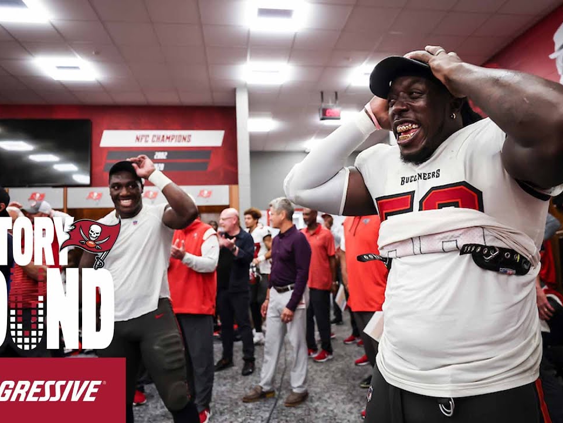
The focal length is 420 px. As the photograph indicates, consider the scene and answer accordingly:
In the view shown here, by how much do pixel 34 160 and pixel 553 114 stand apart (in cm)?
829

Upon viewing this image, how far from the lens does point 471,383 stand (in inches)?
32.8

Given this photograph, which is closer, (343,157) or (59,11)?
(343,157)

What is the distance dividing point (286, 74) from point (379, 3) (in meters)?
2.29

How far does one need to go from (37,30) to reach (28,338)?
4.32m

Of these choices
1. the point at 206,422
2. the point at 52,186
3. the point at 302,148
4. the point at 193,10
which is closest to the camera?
the point at 206,422

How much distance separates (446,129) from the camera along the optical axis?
102cm

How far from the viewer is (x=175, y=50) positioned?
19.3 feet

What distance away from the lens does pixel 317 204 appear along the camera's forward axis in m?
1.21

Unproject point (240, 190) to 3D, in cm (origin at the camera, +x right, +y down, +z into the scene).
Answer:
(-69, -36, 721)

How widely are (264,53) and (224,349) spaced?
4.06 metres

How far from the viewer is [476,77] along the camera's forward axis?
0.80 metres

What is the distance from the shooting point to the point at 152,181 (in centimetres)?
232

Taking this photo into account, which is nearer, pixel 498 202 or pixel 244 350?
pixel 498 202

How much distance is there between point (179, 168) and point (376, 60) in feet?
13.0

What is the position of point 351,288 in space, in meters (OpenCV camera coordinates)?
(0.49, 0.54, 2.91)

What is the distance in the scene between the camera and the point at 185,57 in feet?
20.0

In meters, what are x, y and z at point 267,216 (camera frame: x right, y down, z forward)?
(-0.30, 0.11, 9.11)

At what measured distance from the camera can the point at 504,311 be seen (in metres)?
0.85

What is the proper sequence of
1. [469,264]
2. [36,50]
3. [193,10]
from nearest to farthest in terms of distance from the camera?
[469,264]
[193,10]
[36,50]

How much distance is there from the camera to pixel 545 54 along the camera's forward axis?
490 cm

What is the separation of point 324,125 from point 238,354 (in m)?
6.01

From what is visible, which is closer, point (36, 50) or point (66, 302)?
point (66, 302)
